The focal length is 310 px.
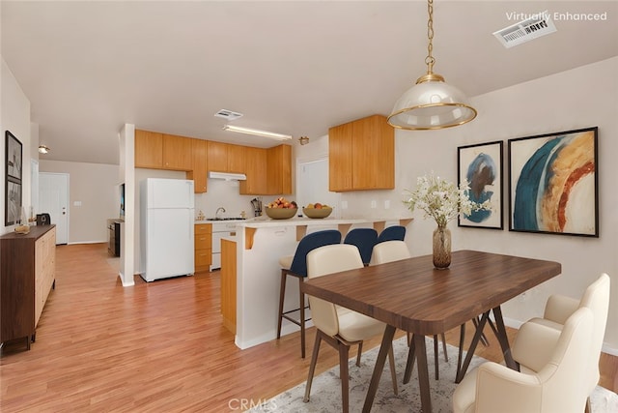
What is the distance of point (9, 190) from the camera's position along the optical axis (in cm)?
287

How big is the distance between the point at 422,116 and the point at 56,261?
7385 millimetres

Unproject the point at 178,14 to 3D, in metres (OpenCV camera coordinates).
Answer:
(-0.84, -1.23, 1.96)

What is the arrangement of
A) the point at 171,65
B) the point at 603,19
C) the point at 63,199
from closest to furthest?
1. the point at 603,19
2. the point at 171,65
3. the point at 63,199

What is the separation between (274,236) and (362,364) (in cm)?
128

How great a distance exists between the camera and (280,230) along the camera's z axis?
2869mm

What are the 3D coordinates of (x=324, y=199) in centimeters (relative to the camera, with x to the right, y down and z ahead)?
(29, -12, 553)

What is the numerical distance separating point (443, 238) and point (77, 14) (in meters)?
2.72

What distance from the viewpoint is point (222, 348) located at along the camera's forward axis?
2.57 m

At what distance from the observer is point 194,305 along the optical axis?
3662 millimetres

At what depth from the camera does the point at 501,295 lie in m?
1.35

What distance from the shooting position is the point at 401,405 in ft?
6.14

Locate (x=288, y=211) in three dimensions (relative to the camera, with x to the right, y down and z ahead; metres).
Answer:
(-0.20, 0.05, 2.97)

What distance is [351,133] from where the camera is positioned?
14.5ft

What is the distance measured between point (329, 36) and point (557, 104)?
2230 mm

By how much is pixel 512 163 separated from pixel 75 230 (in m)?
10.4

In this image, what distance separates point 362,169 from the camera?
167 inches

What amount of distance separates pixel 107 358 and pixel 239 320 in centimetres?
104

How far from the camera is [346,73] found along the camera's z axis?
112 inches

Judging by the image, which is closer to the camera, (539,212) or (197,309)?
(539,212)

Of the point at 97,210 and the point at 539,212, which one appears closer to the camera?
the point at 539,212

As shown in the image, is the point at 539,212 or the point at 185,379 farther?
the point at 539,212

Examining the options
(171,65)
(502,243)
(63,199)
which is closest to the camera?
(171,65)
